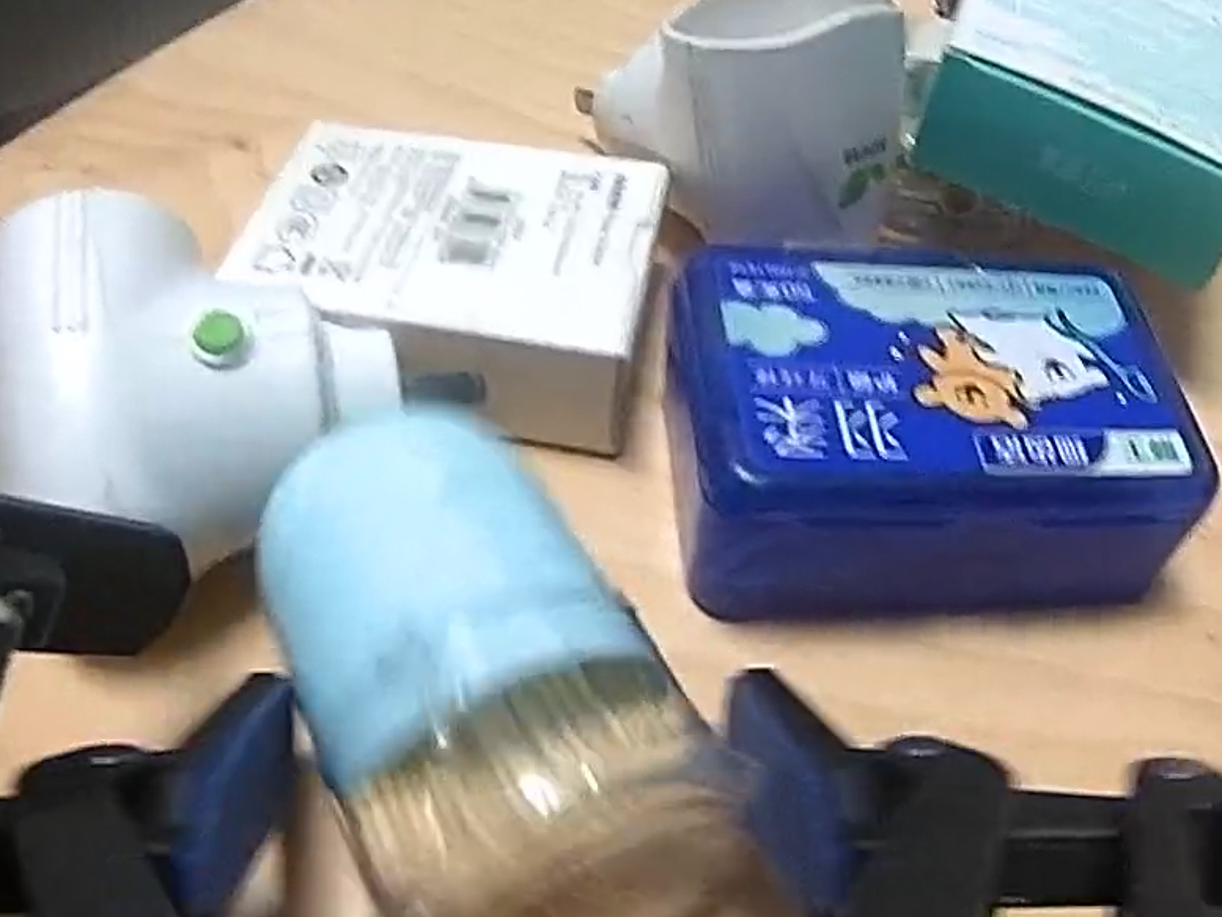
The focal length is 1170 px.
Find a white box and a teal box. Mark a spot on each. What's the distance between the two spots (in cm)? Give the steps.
White box: at (469, 272), depth ~ 19.8 cm
Teal box: at (1093, 99), depth ~ 19.6 cm
Offset in the image plane ~ 12.3 cm
Depth offset = 19.8 - 19.6 = 0.2 cm
Straight-line distance = sqrt(offset in the image plane**2 + depth offset**2) = sqrt(12.3**2 + 0.2**2) = 12.3 cm
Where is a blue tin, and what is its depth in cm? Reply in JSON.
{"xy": [938, 428], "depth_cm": 17.3}
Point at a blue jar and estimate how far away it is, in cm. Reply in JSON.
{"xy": [480, 669], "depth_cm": 11.6}
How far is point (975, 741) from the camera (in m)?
0.170
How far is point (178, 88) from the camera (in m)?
0.299
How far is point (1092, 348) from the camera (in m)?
0.185
